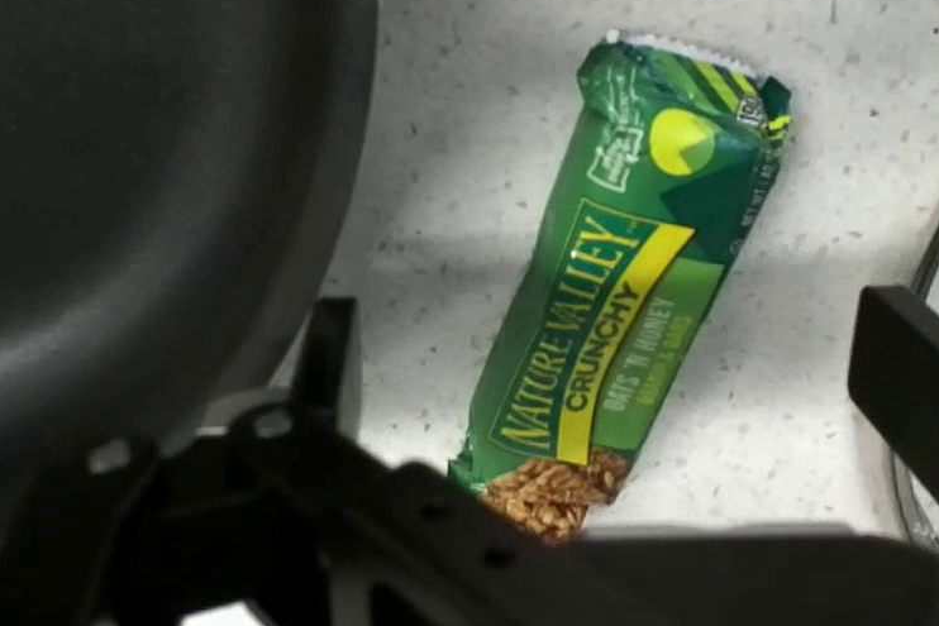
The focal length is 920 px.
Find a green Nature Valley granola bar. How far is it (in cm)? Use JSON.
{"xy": [668, 168], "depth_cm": 18.6}
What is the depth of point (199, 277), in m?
0.201
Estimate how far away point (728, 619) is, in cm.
8.3
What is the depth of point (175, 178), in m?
0.200
